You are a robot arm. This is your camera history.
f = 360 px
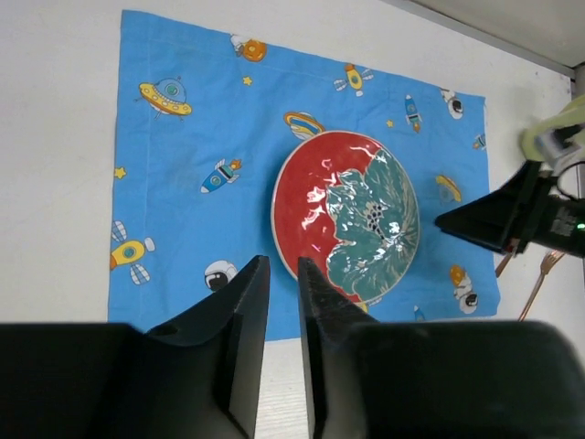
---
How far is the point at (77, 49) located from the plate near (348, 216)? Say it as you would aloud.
fourteen inches

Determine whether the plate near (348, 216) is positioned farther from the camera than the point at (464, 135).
no

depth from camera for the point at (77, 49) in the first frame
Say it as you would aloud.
fourteen inches

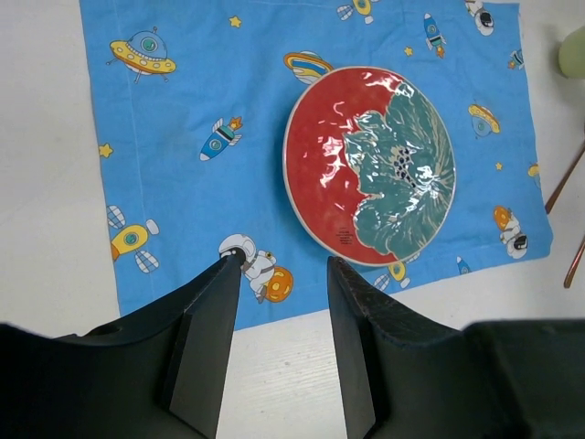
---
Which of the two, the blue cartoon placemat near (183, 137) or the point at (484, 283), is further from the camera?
the point at (484, 283)

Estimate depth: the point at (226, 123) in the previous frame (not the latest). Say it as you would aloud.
sixteen inches

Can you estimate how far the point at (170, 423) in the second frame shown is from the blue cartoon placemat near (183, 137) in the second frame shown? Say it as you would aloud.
twelve inches

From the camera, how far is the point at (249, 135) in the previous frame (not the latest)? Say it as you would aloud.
sixteen inches

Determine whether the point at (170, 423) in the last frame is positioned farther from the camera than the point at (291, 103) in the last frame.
no

